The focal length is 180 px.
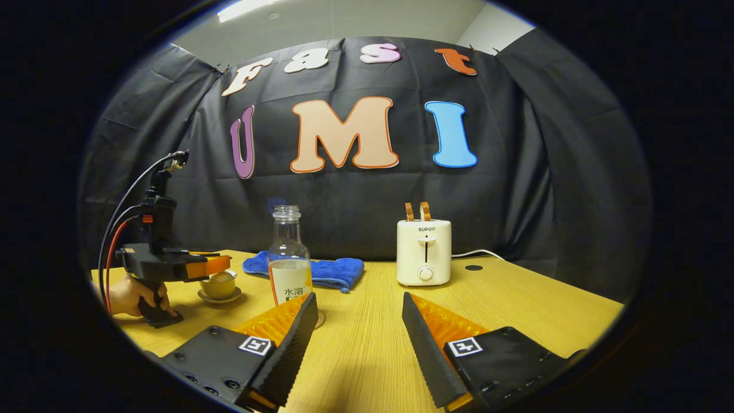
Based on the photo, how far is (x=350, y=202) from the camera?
59.5 cm

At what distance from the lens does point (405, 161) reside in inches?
22.60

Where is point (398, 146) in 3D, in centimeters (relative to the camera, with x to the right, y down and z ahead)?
(10.3, -22.7, 57.1)

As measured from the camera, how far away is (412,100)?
552 millimetres

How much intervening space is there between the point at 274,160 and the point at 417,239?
22.67 inches

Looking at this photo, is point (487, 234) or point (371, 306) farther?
point (487, 234)

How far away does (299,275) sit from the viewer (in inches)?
8.90

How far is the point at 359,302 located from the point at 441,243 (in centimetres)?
22.4

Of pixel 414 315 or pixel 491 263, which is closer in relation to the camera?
pixel 414 315

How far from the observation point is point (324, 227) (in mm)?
607

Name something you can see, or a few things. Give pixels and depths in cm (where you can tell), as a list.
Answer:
- white toaster (424,251): 37.3 cm
- uncapped water bottle (288,262)
- small teacup (219,286)
- wooden table (521,299)
- blue towel (329,270): 43.2 cm

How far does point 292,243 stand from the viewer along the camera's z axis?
240 mm

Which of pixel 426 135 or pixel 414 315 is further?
pixel 426 135

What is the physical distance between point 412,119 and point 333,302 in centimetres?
66.3

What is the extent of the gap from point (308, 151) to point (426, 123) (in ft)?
1.408

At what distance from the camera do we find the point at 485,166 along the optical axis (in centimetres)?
55.3

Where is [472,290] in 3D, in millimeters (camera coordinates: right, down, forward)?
(246, 211, 321)

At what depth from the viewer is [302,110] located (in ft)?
1.874
